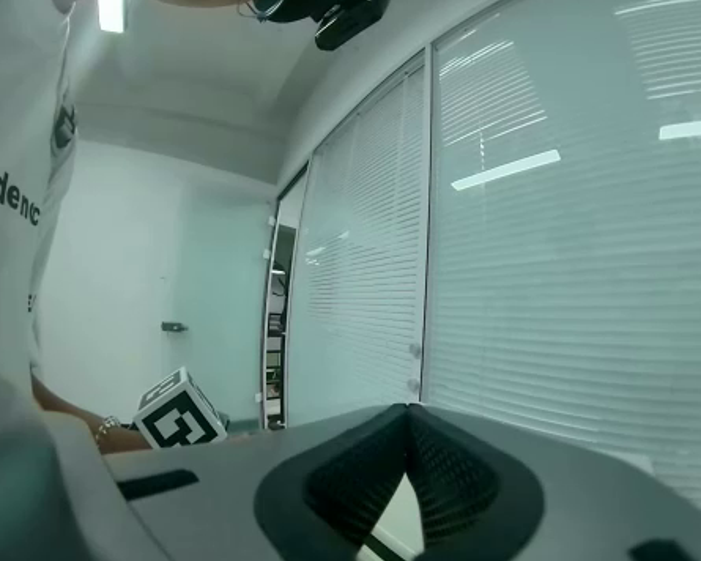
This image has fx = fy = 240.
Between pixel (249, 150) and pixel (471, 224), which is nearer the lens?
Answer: Pixel (471, 224).
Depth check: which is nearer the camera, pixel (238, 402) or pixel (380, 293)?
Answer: Pixel (380, 293).
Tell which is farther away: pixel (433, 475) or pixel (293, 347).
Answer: Pixel (293, 347).
